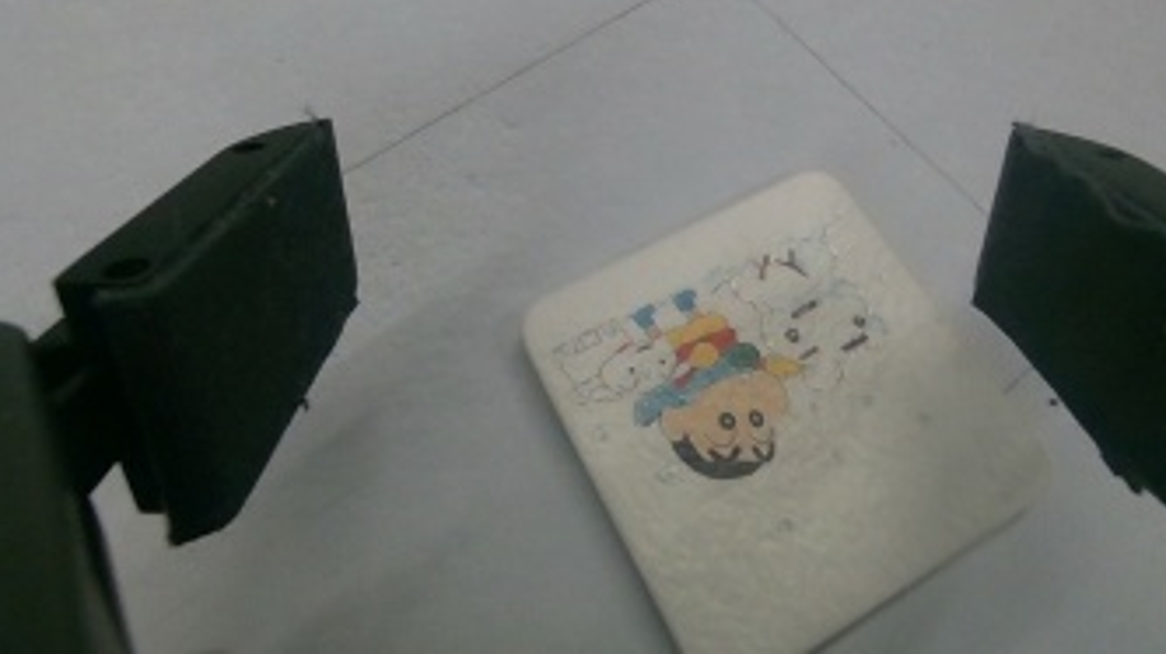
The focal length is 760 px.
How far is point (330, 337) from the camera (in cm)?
9.0
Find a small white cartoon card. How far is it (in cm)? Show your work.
Position in the image: (810, 452)
Edges: (694, 229), (884, 595)
Size in pixels = sqrt((884 - 694)^2 + (595 - 229)^2) = 412 px
Actual size ≈ 5.8 cm
Depth = focal length * actual size / size in pixels = 760 * 5.8 / 412 = 10.7 cm
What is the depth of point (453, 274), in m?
0.123
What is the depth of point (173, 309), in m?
0.063
